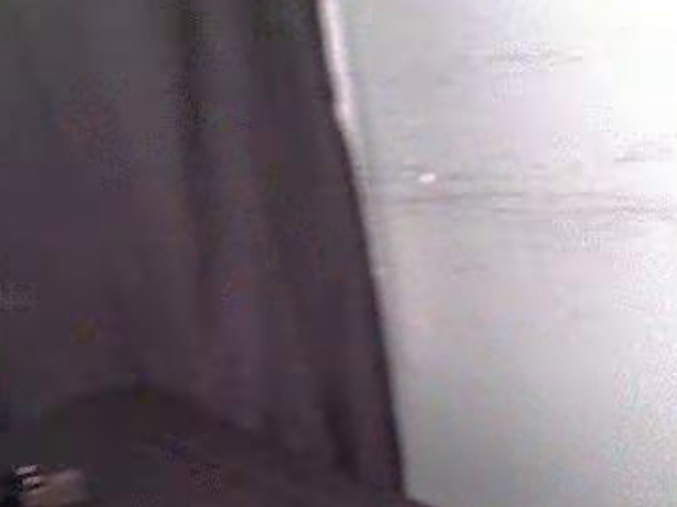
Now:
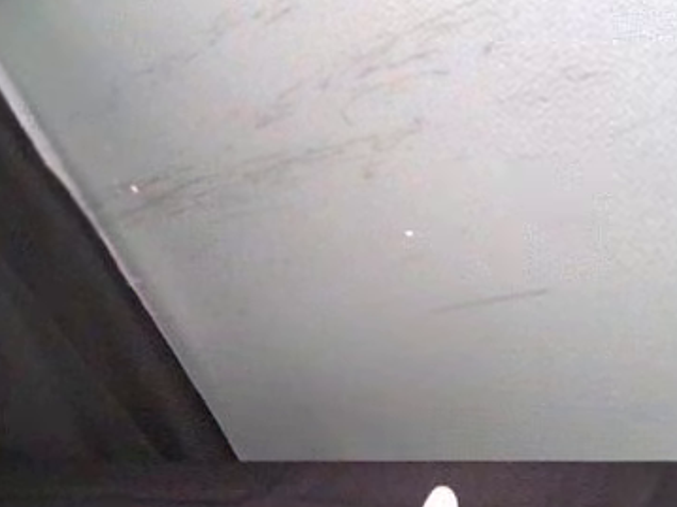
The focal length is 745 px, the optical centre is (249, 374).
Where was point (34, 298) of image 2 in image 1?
[274, 253]
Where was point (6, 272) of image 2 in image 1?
[258, 217]
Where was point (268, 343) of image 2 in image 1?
[503, 389]
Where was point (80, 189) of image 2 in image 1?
[364, 157]
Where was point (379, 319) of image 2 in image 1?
[657, 415]
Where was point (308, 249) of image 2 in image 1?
[607, 311]
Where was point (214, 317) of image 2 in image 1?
[452, 340]
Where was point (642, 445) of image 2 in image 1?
out of view
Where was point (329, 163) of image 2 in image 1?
out of view
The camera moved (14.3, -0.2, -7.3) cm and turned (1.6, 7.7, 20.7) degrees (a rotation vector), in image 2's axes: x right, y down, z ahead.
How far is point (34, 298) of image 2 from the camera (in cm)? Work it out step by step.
Match in image 1: (274, 253)
Lens distortion: small
Corrected for the turn = (274, 253) rotated by (-1.6, -7.7, -20.7) degrees = (135, 290)
Shift in x = 135 − 34 = 101 px
Pixels from centre = 135 − 249 = -114 px
Depth = (focal length × move right − pixels from centre × move ahead) / shift = (745 × 14.3 − (-114) × (-7.3)) / 101 = (10653.5 − 832.2) / 101 = 9821.3 / 101 = 97.2 cm
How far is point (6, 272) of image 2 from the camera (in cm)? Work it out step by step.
Match in image 1: (258, 217)
Lens distortion: small
Corrected for the turn = (258, 217) rotated by (-1.6, -7.7, -20.7) degrees = (107, 261)
Shift in x = 107 − 6 = 101 px
Pixels from centre = 107 − 249 = -142 px
Depth = (focal length × move right − pixels from centre × move ahead) / shift = (745 × 14.3 − (-142) × (-7.3)) / 101 = (10653.5 − 1036.6) / 101 = 9616.9 / 101 = 95.2 cm
